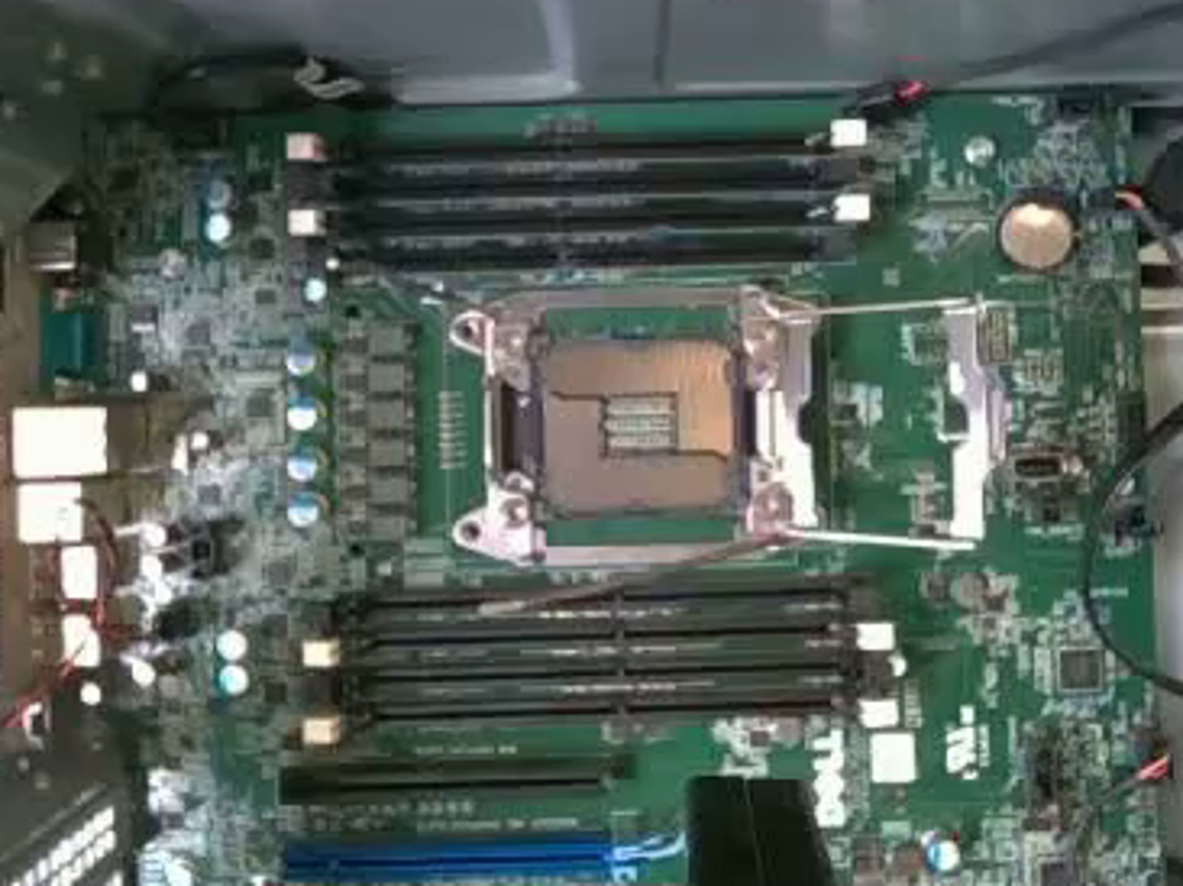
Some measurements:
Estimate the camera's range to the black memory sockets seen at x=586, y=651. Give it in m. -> Roughly 0.352 m.
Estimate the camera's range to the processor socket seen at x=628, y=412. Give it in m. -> Roughly 0.355 m.
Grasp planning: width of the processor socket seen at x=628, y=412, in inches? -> Roughly 3.4 in.
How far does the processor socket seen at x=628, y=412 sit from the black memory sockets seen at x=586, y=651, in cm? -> Roughly 6.7 cm.
